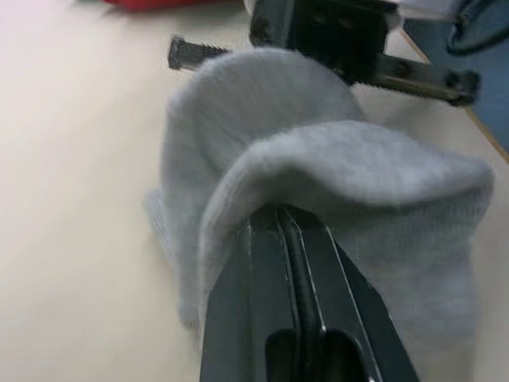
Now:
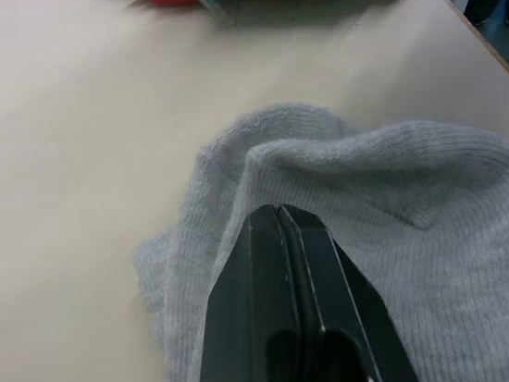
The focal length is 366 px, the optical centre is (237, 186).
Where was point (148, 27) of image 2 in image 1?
[122, 31]
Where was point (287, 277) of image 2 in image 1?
on the gripper
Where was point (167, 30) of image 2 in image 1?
[140, 32]
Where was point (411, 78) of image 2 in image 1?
hidden
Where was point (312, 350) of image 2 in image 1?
on the gripper
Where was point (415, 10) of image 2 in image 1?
hidden
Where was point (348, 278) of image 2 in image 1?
on the gripper
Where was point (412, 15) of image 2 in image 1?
hidden
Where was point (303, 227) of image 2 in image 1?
on the gripper
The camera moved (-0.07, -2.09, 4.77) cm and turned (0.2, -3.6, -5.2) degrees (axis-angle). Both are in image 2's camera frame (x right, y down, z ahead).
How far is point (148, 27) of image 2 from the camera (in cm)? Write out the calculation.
In image 1: (122, 31)
Lens distortion: small
Corrected for the turn = (122, 31) rotated by (-0.2, 3.6, 5.2) degrees = (161, 26)
Disparity in x = 161 − 148 = 13 px
Pixels from centre = 161 − 237 = -76 px
Depth = (focal length × move right − pixels from centre × move ahead) ÷ disparity = (366 × (-0.07) − (-76) × 4.77) ÷ 13 = (-25.62 − (-362.52)) ÷ 13 = 336.9 ÷ 13 = 25.9 cm
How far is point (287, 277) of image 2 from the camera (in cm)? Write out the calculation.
In image 1: it moves with the camera, so can't triangulate
Depth ≈ 6.5 cm
